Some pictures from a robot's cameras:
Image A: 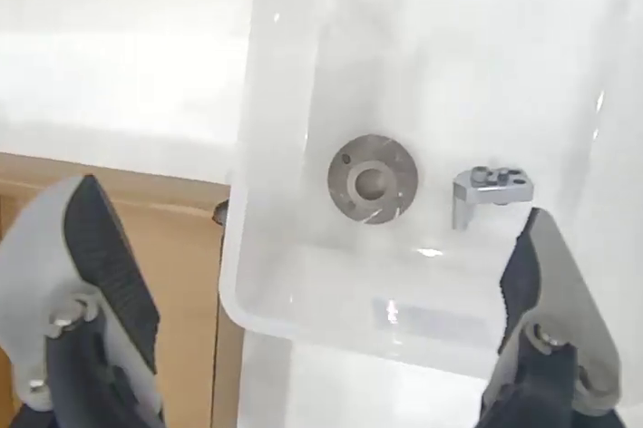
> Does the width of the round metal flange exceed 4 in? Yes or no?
No
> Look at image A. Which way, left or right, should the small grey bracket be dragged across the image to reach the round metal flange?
left
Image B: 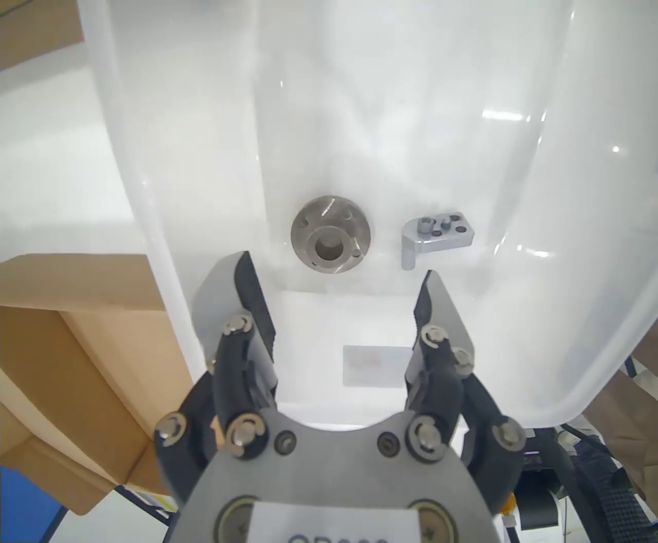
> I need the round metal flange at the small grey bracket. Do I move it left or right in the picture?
right
